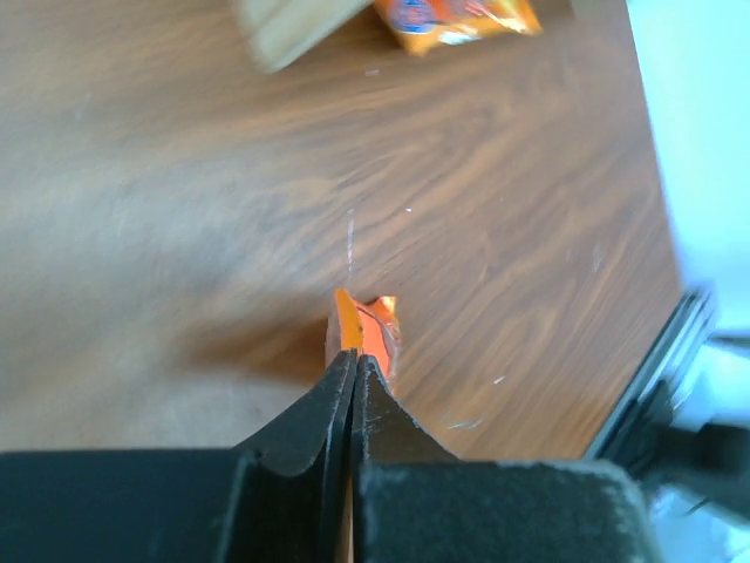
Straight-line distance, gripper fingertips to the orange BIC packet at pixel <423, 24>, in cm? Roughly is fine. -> 25
